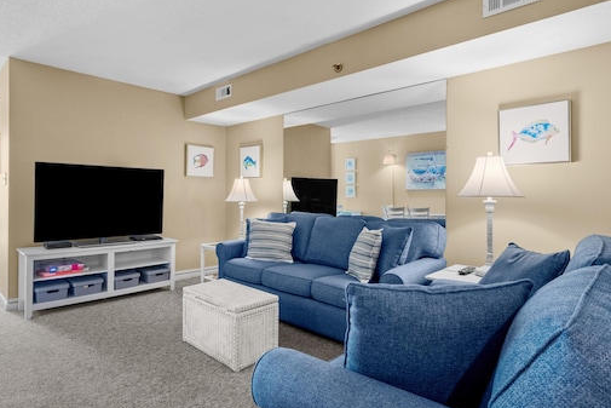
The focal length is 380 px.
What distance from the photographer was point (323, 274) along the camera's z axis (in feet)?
10.7

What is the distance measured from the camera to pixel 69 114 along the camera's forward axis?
405 cm

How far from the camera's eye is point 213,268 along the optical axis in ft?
17.9

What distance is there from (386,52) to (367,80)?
0.44 m

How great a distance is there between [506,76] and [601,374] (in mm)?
2897

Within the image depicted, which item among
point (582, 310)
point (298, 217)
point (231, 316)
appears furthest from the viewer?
point (298, 217)

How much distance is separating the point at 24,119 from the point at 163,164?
1.62 m

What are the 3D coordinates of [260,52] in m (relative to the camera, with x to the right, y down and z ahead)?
(-0.45, -1.49, 3.65)

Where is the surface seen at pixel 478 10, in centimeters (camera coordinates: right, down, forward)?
(114, -129, 254)

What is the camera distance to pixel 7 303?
3653 mm

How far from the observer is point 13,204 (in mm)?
3701

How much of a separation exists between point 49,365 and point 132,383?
0.73 metres

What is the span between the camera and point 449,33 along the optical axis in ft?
8.77

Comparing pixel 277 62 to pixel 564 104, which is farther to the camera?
pixel 277 62

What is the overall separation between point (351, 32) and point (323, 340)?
2579 mm

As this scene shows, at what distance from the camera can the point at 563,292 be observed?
906 millimetres

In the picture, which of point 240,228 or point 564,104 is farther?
point 240,228

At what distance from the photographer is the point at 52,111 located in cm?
392

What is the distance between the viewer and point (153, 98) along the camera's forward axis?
482 centimetres

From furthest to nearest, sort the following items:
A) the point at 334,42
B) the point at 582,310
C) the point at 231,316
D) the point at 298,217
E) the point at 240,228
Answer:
the point at 240,228
the point at 298,217
the point at 334,42
the point at 231,316
the point at 582,310

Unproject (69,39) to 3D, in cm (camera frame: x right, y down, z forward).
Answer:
(-212, -148, 321)

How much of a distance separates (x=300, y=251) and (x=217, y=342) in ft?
4.67
